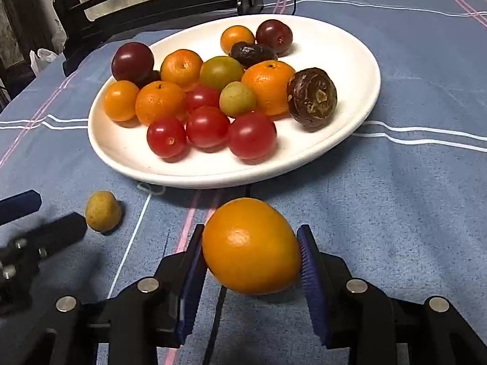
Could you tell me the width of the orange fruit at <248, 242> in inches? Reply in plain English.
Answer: It measures about 1.4 in.
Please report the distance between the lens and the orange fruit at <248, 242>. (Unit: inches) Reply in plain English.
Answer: 3.8 in from the camera.
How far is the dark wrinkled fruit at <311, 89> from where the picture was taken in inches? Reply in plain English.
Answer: 7.2 in from the camera.
